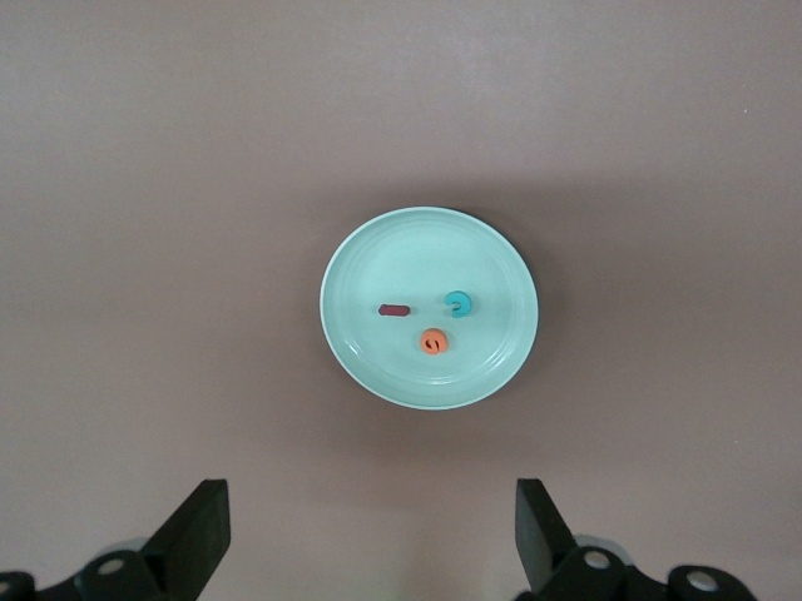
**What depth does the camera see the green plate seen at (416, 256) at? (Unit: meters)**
Approximately 0.441 meters

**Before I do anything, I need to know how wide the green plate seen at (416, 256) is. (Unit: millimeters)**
Approximately 196 millimeters

